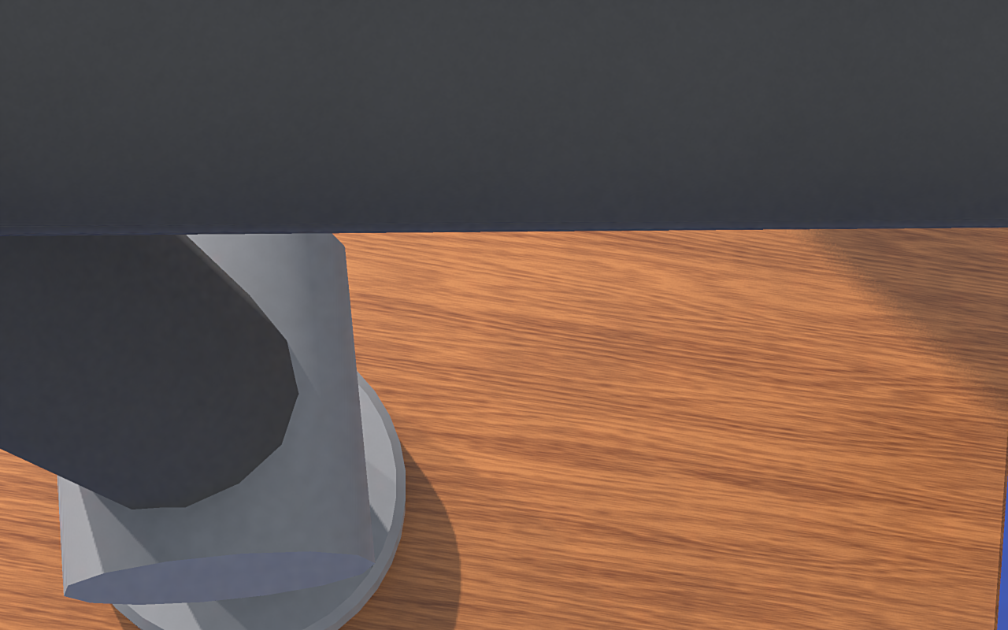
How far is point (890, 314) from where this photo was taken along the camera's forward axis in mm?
915

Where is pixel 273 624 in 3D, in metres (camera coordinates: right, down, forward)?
(-0.095, 0.128, 0.830)

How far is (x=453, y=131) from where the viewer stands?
14.59 inches

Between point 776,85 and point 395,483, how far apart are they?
1.595 ft

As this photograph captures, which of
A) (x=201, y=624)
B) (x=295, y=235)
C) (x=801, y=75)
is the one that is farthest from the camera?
(x=201, y=624)

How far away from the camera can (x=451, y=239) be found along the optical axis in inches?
36.00

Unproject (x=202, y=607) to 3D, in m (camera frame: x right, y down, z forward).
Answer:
(-0.125, 0.121, 0.830)

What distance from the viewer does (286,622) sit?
0.831 meters

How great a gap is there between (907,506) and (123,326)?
18.82 inches

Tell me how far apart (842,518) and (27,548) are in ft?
1.169

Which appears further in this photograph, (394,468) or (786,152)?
(394,468)

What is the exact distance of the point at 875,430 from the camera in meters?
0.901

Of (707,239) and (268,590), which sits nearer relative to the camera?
(268,590)

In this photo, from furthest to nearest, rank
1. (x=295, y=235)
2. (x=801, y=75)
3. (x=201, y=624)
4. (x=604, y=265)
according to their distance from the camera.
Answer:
(x=604, y=265), (x=201, y=624), (x=295, y=235), (x=801, y=75)

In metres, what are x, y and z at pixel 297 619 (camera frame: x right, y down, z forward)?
(-0.086, 0.126, 0.831)

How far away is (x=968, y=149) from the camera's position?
1.343 feet

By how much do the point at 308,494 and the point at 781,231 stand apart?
1.098ft

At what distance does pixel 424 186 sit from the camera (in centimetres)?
37.9

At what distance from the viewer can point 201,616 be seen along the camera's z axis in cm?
83.0

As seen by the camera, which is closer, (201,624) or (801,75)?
(801,75)

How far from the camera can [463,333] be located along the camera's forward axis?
2.963 ft

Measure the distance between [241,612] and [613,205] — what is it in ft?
1.556

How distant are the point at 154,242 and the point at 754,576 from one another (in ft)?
1.391
